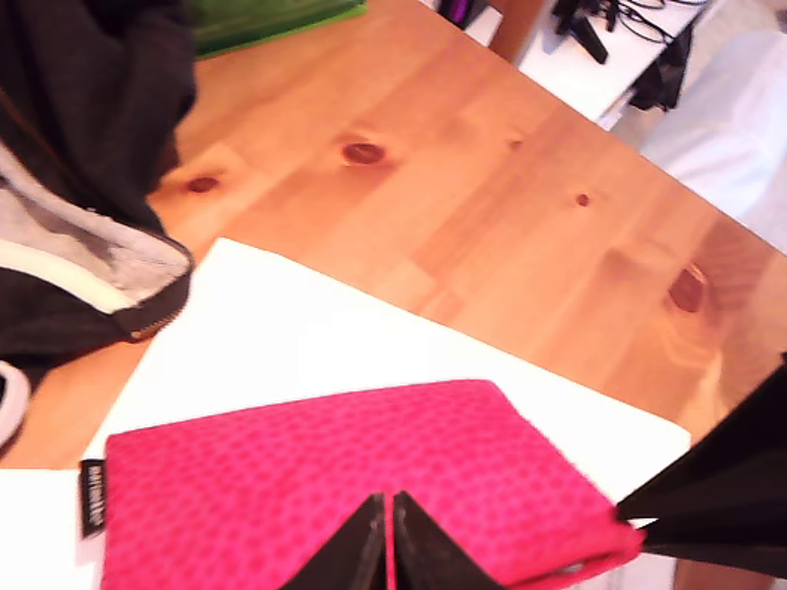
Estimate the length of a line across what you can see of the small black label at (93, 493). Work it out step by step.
Physical size ≈ 3.4 cm
Edges: (93, 459), (93, 533)
Size in pixels = 533 − 459 = 74 px
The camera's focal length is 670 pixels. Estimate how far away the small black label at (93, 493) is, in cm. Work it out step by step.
Depth = focal length × physical size ÷ size in pixels = 670 × 3.4 ÷ 74 = 30.8 cm
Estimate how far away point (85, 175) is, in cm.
33.9
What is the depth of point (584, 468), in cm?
37.4
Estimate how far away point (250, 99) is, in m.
0.443
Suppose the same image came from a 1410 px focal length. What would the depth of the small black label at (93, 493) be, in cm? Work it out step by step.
Depth = focal length × physical size ÷ size in pixels = 1410 × 3.4 ÷ 74 = 64.8 cm
